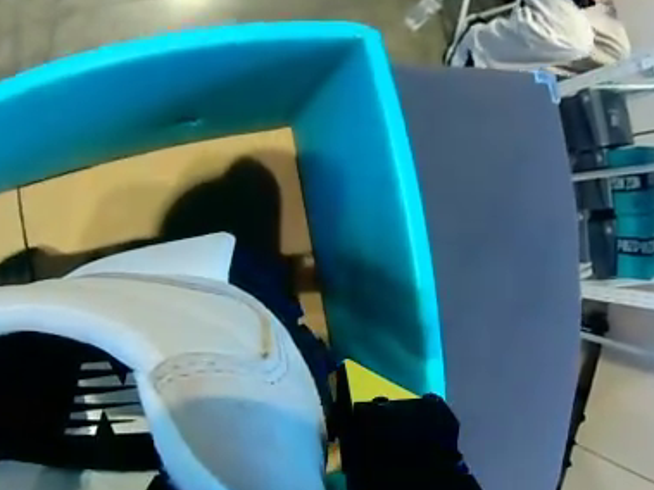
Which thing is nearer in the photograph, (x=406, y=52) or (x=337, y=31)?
(x=337, y=31)

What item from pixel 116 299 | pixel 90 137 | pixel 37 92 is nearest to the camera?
pixel 116 299

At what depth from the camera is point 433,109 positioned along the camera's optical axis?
296 millimetres

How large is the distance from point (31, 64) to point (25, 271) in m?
1.107

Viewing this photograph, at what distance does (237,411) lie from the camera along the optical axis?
0.063 meters

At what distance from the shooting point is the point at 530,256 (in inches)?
13.24

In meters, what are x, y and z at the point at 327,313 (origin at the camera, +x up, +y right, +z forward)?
(-0.050, 0.000, 0.264)

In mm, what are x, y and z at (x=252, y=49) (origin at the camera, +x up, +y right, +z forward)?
(71, -27, 117)

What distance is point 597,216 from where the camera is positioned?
3.501 feet

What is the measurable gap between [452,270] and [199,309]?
0.267 metres

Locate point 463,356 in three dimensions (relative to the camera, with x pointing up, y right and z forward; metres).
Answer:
(-0.105, 0.128, 0.315)

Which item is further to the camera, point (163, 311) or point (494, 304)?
point (494, 304)

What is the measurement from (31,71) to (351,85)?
0.421ft

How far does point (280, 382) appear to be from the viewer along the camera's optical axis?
0.076 meters

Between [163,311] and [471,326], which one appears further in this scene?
[471,326]

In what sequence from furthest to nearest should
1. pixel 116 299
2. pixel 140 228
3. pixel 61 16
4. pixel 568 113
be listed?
pixel 568 113 > pixel 61 16 > pixel 140 228 > pixel 116 299

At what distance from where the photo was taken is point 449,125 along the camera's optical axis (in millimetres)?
301

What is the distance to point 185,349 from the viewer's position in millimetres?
68

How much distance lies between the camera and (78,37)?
0.820 m

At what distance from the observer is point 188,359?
0.066 meters

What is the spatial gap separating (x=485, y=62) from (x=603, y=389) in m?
1.656

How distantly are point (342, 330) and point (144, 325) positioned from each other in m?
0.181

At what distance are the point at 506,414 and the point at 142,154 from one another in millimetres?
427
